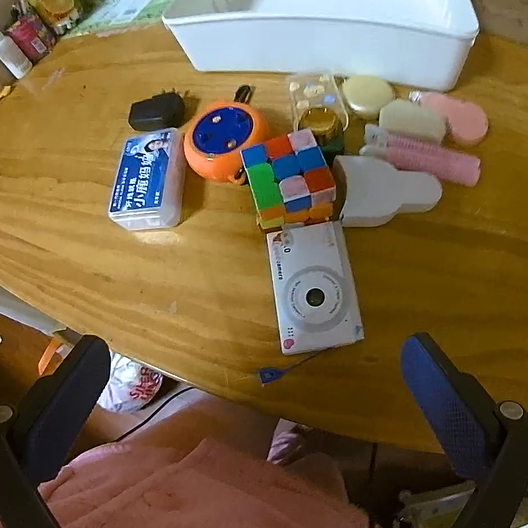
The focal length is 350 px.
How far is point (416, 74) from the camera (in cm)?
29.7
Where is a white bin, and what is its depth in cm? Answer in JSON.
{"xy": [343, 3], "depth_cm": 41.4}
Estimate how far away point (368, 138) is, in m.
0.304
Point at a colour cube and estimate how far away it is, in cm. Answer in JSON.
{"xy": [290, 180], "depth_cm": 26.8}
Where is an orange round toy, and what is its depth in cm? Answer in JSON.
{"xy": [224, 128], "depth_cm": 31.8}
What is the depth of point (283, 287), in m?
0.281
